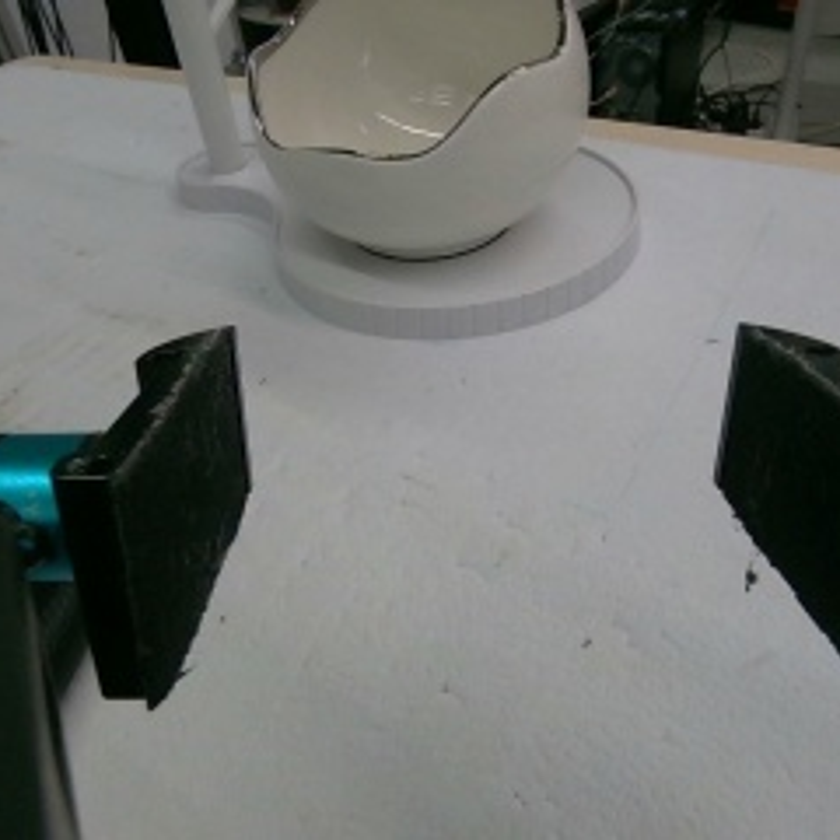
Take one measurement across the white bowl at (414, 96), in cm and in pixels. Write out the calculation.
Actual span ≈ 12.5 cm
Edges: (257, 129), (582, 129)
Span in pixels = 582 - 257 = 325 px
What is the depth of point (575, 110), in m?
0.286
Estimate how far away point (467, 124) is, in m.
0.256
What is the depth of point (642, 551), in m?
0.215
